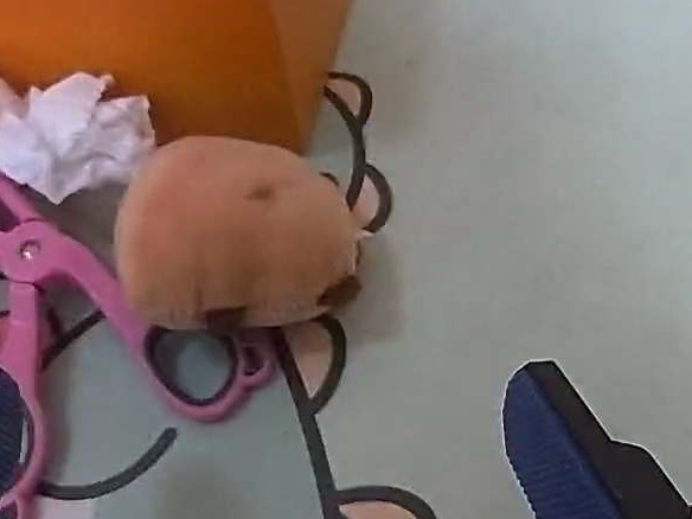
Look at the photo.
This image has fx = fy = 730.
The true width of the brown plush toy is five centimetres.
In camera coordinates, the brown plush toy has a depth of fifteen centimetres.
